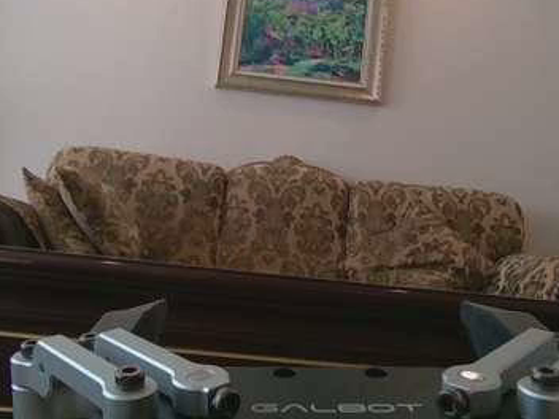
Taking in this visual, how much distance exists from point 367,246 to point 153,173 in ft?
3.10

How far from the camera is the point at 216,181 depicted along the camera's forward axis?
267.3 cm

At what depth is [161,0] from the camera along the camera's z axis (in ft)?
9.91

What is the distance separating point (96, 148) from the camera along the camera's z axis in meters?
2.68

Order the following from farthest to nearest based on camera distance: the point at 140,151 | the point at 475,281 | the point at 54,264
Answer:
the point at 140,151
the point at 475,281
the point at 54,264

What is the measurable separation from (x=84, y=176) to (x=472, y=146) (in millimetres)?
1851

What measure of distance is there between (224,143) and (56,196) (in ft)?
3.29

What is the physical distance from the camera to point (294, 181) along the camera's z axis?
2.69 m

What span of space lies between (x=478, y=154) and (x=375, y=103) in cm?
56.2

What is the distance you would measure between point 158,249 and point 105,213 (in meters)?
0.41

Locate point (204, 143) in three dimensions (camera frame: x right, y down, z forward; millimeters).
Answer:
(-359, -317, 2959)

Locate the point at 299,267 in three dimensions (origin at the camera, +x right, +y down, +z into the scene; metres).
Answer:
(0.081, 0.232, 2.533)

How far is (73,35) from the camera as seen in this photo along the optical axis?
2979mm

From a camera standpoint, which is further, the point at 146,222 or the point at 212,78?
the point at 212,78

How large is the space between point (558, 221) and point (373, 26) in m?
1.31

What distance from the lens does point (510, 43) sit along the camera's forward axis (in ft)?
10.12

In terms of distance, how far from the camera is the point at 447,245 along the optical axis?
96.63 inches

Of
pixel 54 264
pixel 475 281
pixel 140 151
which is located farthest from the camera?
pixel 140 151

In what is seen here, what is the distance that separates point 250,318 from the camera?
799 millimetres

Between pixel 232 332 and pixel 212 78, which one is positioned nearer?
pixel 232 332

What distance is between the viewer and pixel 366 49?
119.38 inches

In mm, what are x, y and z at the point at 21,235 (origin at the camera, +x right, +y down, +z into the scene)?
(-813, 81, 1968)
